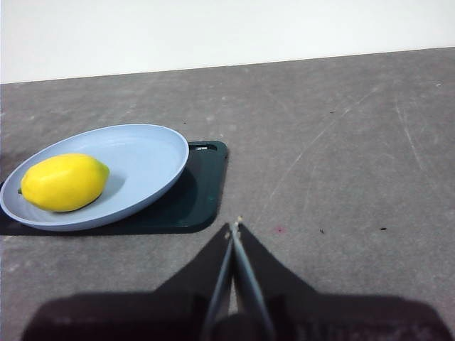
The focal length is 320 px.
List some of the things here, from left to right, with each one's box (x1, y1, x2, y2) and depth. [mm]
1. light blue plate: [0, 124, 189, 232], 397 mm
2. black tray: [0, 141, 228, 236], 327 mm
3. yellow lemon: [19, 153, 109, 212], 305 mm

